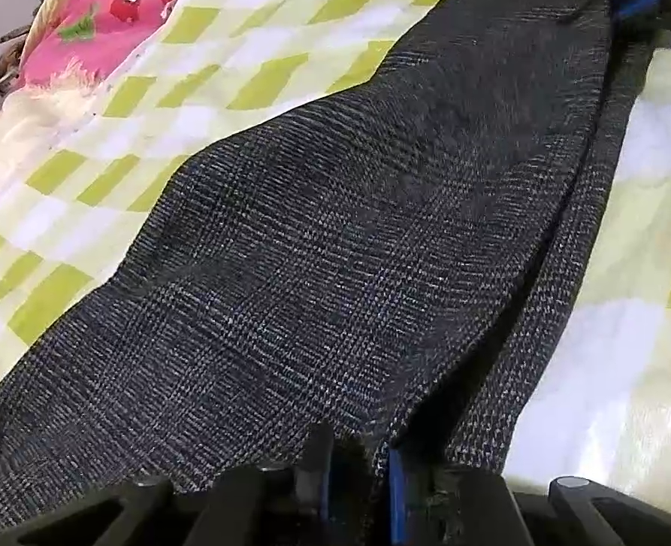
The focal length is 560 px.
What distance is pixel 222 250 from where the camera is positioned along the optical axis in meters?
0.21

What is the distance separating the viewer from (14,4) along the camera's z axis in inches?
68.63

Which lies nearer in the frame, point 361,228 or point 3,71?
point 361,228

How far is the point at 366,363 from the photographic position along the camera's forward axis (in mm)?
166

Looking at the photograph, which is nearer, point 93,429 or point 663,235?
point 663,235

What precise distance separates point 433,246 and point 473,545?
0.12m

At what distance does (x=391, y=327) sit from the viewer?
0.17m

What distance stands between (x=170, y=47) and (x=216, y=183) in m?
0.42

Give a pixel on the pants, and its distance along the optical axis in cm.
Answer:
[352, 254], 19.4 cm

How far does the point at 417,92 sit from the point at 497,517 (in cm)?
18.2

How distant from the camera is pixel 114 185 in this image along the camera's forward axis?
402mm

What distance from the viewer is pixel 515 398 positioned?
13.8 cm

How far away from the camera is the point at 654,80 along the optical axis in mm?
202

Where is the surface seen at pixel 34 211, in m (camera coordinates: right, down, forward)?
(-0.271, -0.058, 0.452)

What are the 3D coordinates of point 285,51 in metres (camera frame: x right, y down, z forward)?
(-0.040, -0.174, 0.414)

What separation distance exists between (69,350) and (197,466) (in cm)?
8.7

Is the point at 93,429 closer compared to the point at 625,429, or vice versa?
the point at 625,429

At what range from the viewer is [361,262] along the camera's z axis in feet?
0.63
